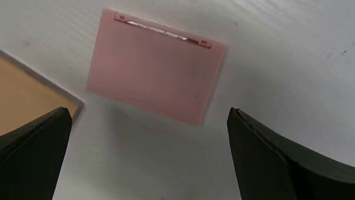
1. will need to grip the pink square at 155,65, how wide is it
From the image, the width of the pink square at 155,65 is estimated at 0.052 metres.
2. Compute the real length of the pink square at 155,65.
Tip to tip, the pink square at 155,65 measures about 0.076 metres.
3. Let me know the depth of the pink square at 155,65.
Relative to the camera, the pink square at 155,65 sits at a depth of 0.176 metres.
